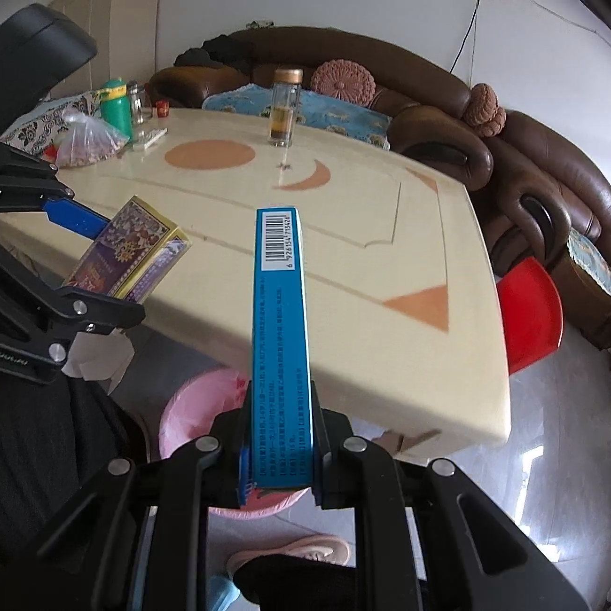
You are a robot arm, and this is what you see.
1. To get the green bottle at (115, 105) out of the picture by the shortest sideways route, do I slide it right or left? Answer in JSON.
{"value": "left"}
2. If a level laser beam moves upward across the image from its bottom, which of the green bottle at (115, 105) or the pink shoe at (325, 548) does it cross first? Answer in JSON.
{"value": "the pink shoe"}
3. If I tell you to grab whichever is farther right in the image, which do you take, the green bottle at (115, 105) or the pink shoe? Answer in JSON.
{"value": "the pink shoe"}
